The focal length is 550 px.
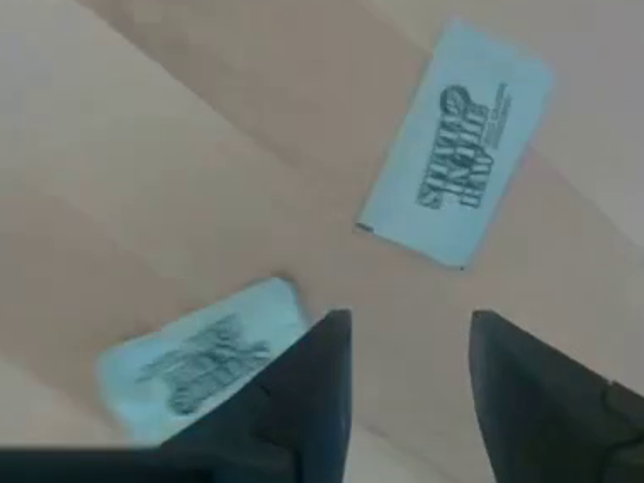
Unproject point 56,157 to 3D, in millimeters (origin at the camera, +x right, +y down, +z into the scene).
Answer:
(-68, -21, 146)

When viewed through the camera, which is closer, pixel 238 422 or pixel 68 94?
pixel 238 422

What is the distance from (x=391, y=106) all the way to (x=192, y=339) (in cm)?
8.3

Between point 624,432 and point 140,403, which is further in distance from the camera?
point 140,403

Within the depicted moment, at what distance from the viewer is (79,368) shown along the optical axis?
0.16 meters

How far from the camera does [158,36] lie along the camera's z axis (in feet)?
0.46

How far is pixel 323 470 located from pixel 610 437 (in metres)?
0.04

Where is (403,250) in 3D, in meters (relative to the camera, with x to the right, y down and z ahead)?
(0.023, 0.003, 0.154)

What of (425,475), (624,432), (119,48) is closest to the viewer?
(624,432)

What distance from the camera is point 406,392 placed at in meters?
0.16

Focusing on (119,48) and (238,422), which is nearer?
(238,422)

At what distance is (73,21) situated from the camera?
0.14 m

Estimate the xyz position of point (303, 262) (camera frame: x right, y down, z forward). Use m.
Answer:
(-0.005, 0.006, 0.153)

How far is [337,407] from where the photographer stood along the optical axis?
0.09 meters

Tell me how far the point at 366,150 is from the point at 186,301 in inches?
2.52

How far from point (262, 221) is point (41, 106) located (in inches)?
2.44

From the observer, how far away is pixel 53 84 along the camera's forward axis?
14.2 centimetres

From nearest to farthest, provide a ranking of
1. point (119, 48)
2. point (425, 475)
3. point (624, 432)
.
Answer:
point (624, 432) → point (119, 48) → point (425, 475)

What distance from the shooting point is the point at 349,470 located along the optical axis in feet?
0.54

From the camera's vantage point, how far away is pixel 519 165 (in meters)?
0.15

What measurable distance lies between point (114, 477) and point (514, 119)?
14.0 centimetres

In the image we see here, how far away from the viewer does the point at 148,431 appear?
15.7 cm

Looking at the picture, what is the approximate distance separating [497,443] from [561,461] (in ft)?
0.07
